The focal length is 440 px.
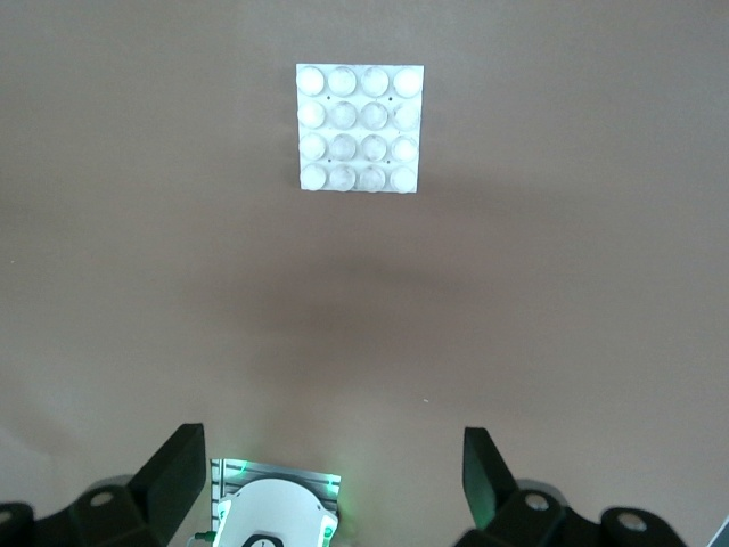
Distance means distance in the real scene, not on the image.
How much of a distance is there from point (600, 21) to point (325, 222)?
1.116 feet

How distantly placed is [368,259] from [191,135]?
9.42 inches

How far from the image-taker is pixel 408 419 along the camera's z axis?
61.2cm

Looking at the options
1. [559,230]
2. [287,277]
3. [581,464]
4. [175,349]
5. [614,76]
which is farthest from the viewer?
[581,464]

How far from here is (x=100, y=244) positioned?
0.534m

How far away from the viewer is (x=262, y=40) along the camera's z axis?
0.440m

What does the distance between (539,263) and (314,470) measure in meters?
0.438

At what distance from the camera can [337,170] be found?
46.6cm

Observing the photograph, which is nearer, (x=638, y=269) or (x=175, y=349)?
(x=638, y=269)

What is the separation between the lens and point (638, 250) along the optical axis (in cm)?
50.1

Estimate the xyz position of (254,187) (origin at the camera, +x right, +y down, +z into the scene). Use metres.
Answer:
(-0.128, -0.099, 0.498)

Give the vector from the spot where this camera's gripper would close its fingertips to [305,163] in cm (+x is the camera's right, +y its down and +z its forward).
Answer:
(-5.5, -18.0, 31.1)

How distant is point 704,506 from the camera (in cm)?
64.7

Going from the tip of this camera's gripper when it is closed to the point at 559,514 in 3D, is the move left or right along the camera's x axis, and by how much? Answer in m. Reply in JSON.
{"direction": "right", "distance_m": 0.055}

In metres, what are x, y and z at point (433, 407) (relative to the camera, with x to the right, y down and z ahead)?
(0.090, 0.180, 0.601)

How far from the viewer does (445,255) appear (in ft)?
1.697

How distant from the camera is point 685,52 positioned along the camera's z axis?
42.3 cm

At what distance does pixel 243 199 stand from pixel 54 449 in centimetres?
51.8

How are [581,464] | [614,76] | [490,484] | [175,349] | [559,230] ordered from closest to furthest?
[490,484], [614,76], [559,230], [175,349], [581,464]

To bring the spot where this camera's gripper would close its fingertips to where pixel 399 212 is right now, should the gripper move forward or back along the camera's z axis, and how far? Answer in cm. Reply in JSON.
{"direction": "forward", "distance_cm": 33.7}

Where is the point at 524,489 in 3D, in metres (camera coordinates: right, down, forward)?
(0.040, 0.055, 0.112)

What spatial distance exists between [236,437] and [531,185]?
524mm

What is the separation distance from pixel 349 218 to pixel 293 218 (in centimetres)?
6.5

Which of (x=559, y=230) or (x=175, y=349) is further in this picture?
(x=175, y=349)

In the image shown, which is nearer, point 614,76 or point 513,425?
point 614,76

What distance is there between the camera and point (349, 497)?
67.6cm

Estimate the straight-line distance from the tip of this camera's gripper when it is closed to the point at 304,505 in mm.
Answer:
565
